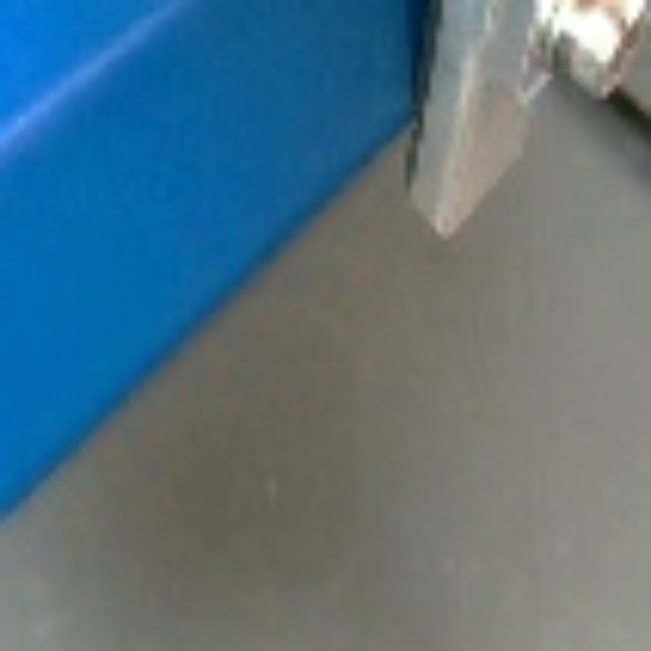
(1) Along the viewing direction, how far away is pixel (x=89, y=58)? Roughly is fine.
Solution: 103 mm
(2) Which is closer: pixel (x=224, y=555), pixel (x=144, y=285)?
Solution: pixel (x=144, y=285)
(3) Work out whether pixel (x=132, y=132) or pixel (x=641, y=95) is the more distant one.
Solution: pixel (x=641, y=95)
(4) Tell me the distance from the viewpoint to pixel (x=402, y=27). Roughly is fine.
Solution: 135 mm
